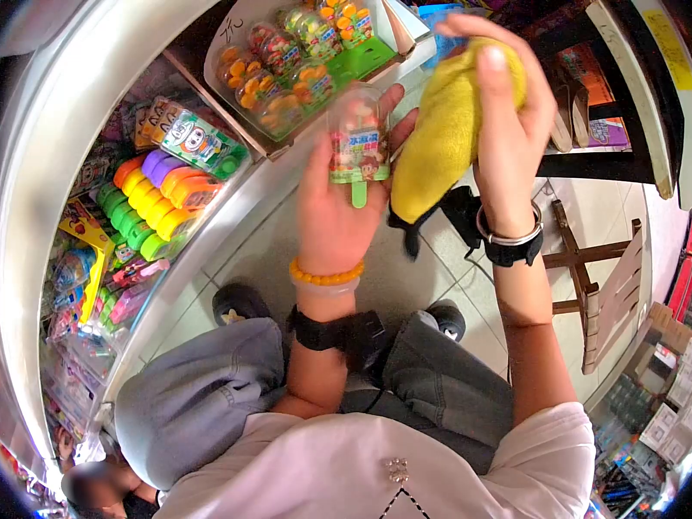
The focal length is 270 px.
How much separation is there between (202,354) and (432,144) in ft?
1.11

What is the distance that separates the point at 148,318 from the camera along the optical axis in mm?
391

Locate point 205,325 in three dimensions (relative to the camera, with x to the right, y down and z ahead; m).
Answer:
(-0.337, 0.158, 0.560)

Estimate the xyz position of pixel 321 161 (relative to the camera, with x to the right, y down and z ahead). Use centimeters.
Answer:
(-1.7, -6.7, 17.3)

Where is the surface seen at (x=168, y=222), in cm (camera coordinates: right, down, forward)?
(-21.6, -4.4, 26.8)

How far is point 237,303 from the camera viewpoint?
1.686ft

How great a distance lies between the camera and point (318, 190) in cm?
18.2

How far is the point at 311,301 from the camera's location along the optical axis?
0.25 metres

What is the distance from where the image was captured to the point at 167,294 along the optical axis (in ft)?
1.30

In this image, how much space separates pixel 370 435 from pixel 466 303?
0.49m

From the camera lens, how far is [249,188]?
14.30 inches

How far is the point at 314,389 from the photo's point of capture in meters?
0.28

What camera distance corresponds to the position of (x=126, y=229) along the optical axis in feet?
0.86

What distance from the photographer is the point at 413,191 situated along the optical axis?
192 mm
